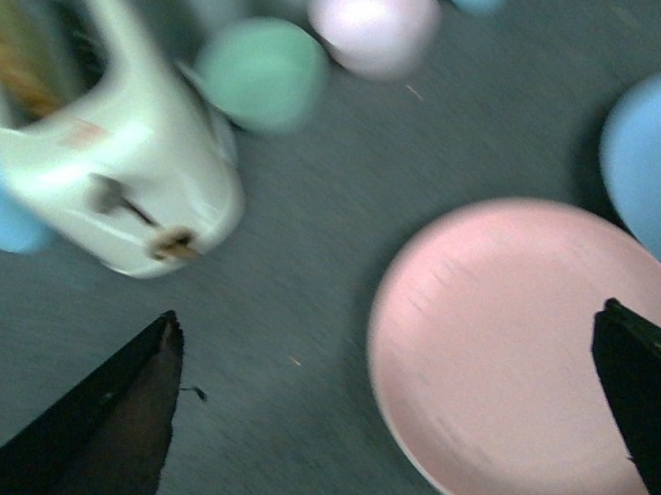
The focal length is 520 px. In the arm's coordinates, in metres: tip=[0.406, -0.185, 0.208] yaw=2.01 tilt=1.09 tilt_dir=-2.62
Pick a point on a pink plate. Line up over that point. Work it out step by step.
Pink plate: at (491, 400)
Where the gripper would land: (401, 475)
Error right in the picture ≈ 0.067 m
Error up in the picture ≈ 0.048 m
Picture right, in the arm's axes = (cos(yaw), sin(yaw)) = (cos(2.01), sin(2.01)) = (-0.425, 0.905)
Picture up, in the arm's axes = (-sin(yaw), cos(yaw)) = (-0.905, -0.425)
Move = error right * picture right + error up * picture up = 0.067 * (-0.425, 0.905) + 0.048 * (-0.905, -0.425) = (-0.072, 0.040) m
New position = tip + move = (0.406, -0.185) + (-0.072, 0.040) = (0.334, -0.145) m
Length of the move = sqrt((-0.072)^2 + 0.040^2) = 0.082 m
Lined up already (within 0.02 m)? 0.082 >= 0.02, so no
